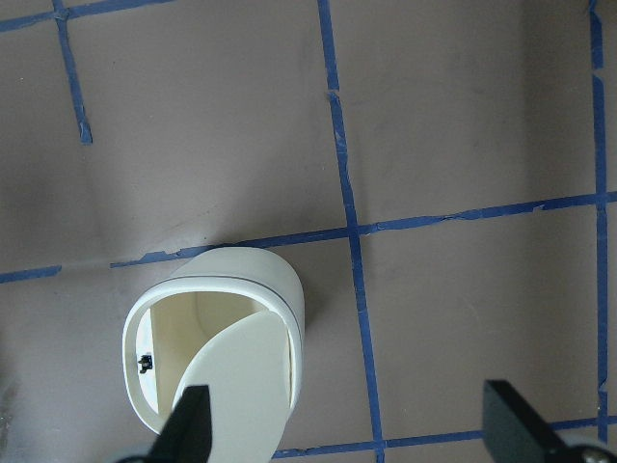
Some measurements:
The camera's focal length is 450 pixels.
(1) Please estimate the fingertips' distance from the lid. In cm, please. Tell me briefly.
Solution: Looks like 13.4 cm.
